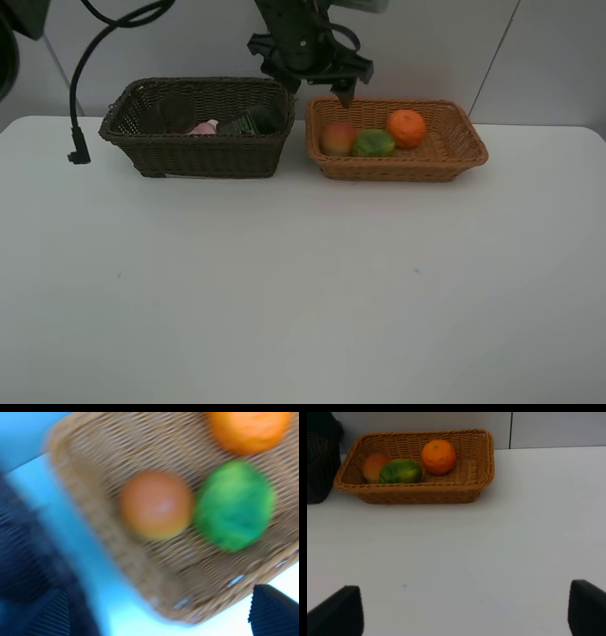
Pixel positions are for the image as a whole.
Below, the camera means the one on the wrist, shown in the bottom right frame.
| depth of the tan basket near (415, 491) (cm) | 50 |
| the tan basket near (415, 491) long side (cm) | 29 |
